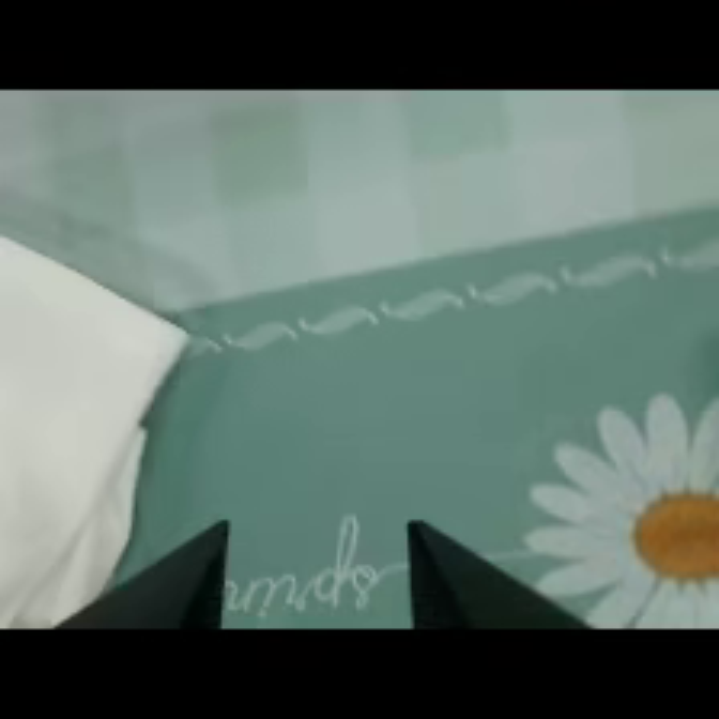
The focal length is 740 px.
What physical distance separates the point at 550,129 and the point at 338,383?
13.5 cm

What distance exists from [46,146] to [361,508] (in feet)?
0.733

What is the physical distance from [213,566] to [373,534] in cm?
17.3

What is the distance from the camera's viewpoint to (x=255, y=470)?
34.5 cm

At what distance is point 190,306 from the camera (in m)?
0.342

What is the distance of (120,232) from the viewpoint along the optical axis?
345mm

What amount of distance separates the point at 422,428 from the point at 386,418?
0.053 feet

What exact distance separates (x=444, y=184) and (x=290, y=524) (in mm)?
166

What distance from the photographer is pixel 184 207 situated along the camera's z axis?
33.5cm

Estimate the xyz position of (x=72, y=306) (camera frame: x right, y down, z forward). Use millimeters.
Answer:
(-111, -43, 340)

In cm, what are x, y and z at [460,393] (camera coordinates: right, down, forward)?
(6.4, -0.3, 31.5)

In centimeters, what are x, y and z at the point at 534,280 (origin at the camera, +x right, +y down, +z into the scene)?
(9.1, -4.9, 30.1)

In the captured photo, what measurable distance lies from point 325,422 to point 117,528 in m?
0.117

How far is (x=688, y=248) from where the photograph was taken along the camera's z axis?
0.286 meters

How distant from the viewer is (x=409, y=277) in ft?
1.032

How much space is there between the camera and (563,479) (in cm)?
31.1

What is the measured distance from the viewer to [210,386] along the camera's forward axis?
1.137 feet

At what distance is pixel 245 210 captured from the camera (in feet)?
1.075
